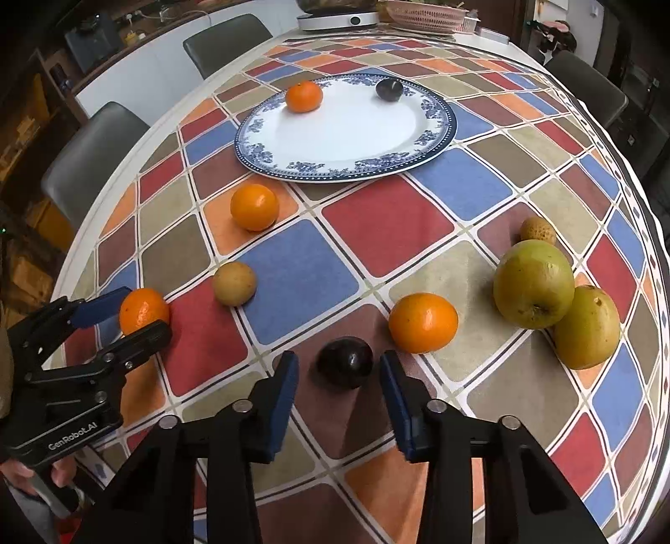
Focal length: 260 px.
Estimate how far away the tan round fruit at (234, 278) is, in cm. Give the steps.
Real span ≈ 2.6 cm
Edges: (234, 261), (234, 306)
Span in the image = 306 - 261 = 45 px
Depth = focal length * real span / span in the image = 260 * 2.6 / 45 = 15.0 cm
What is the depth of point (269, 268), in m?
0.164
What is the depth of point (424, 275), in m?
0.149
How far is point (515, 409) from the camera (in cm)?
11.1
